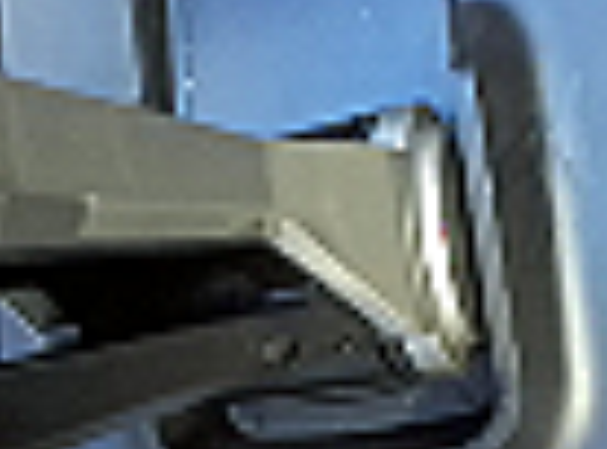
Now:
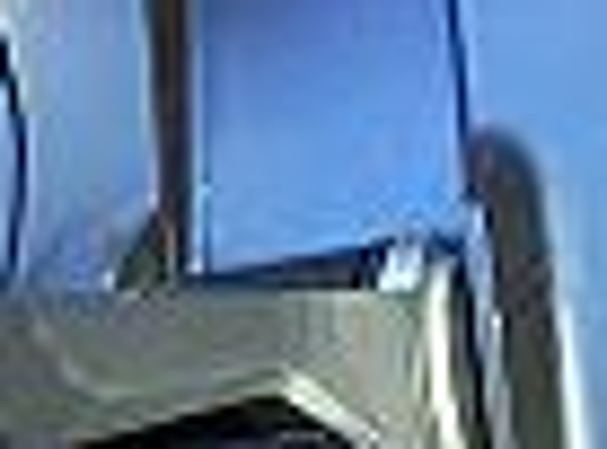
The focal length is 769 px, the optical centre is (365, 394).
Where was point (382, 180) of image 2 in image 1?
[373, 63]
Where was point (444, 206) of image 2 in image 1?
[433, 80]
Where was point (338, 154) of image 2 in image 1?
[327, 38]
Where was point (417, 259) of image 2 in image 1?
[408, 123]
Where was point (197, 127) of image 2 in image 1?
[177, 17]
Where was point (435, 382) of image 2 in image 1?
[426, 242]
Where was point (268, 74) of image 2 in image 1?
out of view
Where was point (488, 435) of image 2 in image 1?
[484, 305]
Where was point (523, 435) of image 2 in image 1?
[519, 310]
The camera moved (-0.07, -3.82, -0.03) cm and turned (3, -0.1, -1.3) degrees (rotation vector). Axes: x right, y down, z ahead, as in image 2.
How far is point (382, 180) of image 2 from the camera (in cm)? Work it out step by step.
Same point in image 1: (373, 63)
Lens distortion: small
With the camera's turn undone = (373, 63) rotated by (-3, 0.1, 1.3) degrees = (381, 110)
Parallax in y = 110 - 180 = -70 px
Pixels from centre = 110 - 394 = -284 px
Depth = (focal length * move down - pixels from centre * move ahead) / parallax = (769 * (-3.82) - (-284) * (-0.03)) / (-70) = (-2937.58 - 8.52) / (-70) = -2946.1 / (-70) = 42.1 cm
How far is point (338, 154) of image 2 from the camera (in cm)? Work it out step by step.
Same point in image 1: (327, 38)
Lens distortion: small
With the camera's turn undone = (327, 38) rotated by (-3, 0.1, 1.3) degrees = (337, 85)
Parallax in y = 85 - 154 = -69 px
Pixels from centre = 85 - 394 = -309 px
Depth = (focal length * move down - pixels from centre * move ahead) / parallax = (769 * (-3.82) - (-309) * (-0.03)) / (-69) = (-2937.58 - 9.27) / (-69) = -2946.85 / (-69) = 42.7 cm
